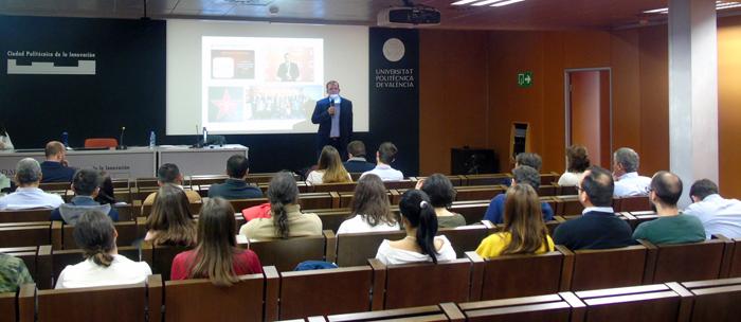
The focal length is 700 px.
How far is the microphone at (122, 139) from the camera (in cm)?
1072.7
